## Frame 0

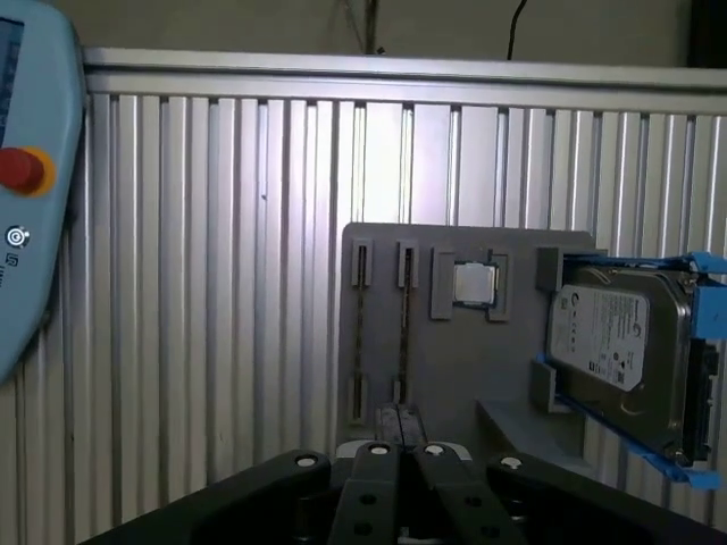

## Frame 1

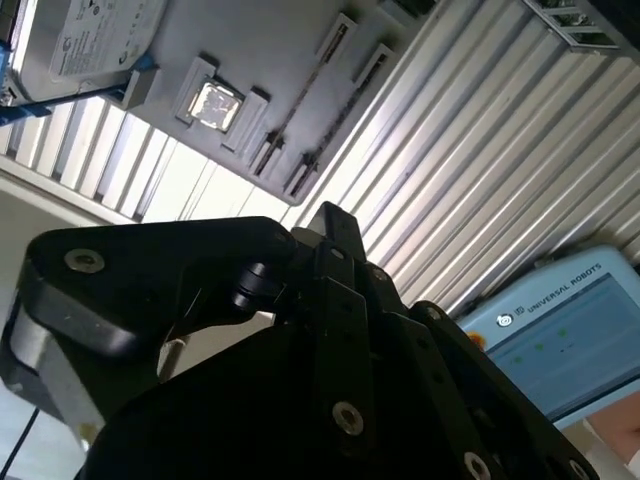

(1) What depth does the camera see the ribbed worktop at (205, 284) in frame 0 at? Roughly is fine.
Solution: Approx. 37 cm
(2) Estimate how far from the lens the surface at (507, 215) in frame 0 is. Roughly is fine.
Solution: Approx. 37 cm
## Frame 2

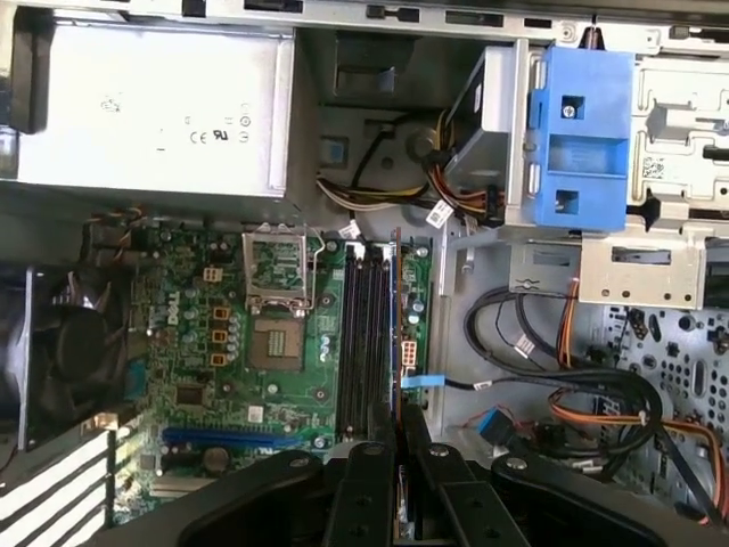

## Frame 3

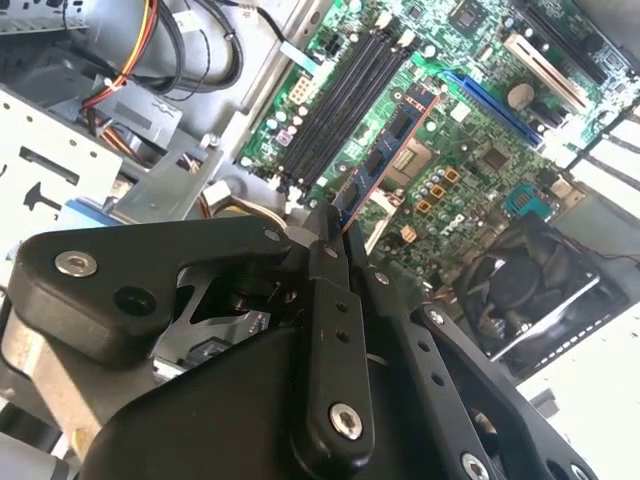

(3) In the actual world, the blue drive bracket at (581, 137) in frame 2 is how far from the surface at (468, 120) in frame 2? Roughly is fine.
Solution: Approx. 6 cm
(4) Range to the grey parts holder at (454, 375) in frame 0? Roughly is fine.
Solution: Approx. 37 cm
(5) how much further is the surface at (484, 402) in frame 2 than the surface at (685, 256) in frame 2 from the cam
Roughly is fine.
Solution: Approx. 16 cm
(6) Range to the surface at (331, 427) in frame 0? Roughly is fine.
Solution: Approx. 38 cm
